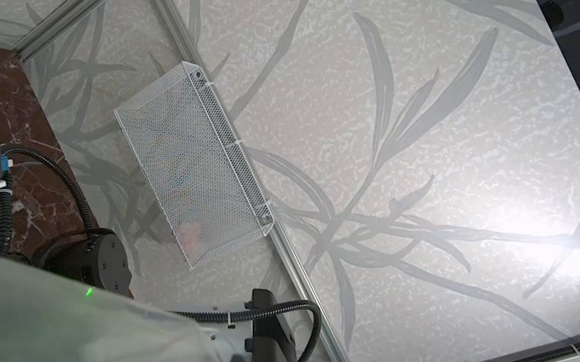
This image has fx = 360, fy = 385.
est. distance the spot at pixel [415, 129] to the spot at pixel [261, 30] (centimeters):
35.1
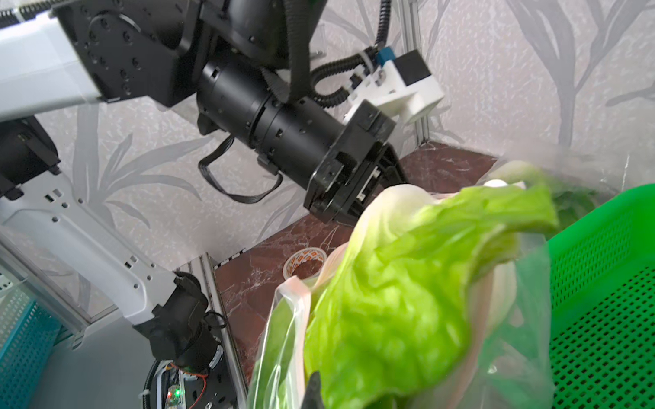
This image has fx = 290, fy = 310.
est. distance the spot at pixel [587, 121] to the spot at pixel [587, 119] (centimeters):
0.4
